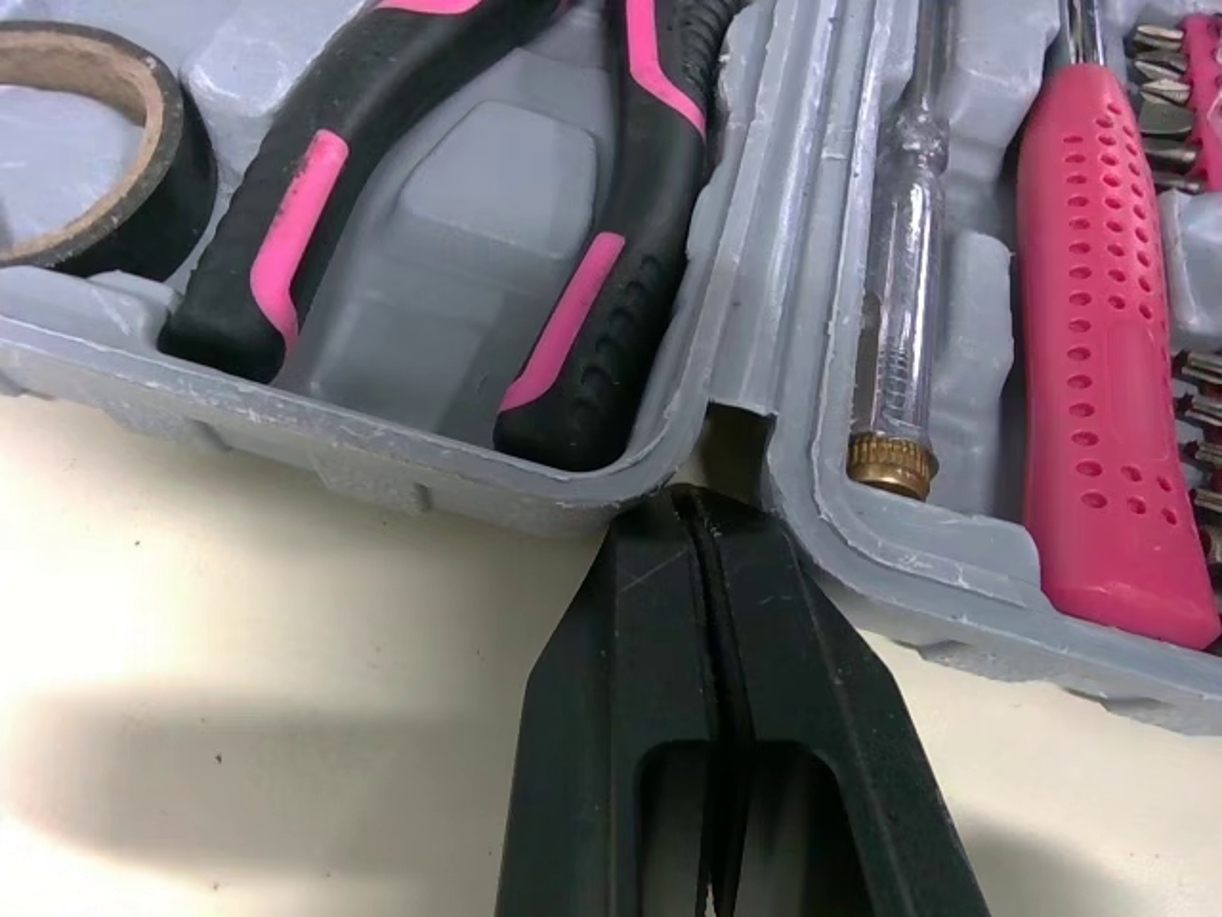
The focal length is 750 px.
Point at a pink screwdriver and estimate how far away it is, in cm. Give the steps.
Location: (1116, 365)
Edges: (1022, 341), (1169, 319)
Size in the image = sqrt((1169 - 1022)**2 + (341 - 319)**2) = 149 px
True size ~ 2.1 cm
Distance = focal length * true size / size in the image = 750 * 2.1 / 149 = 10.6 cm
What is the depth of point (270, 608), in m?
0.089
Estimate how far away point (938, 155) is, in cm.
12.2
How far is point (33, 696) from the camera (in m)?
0.082
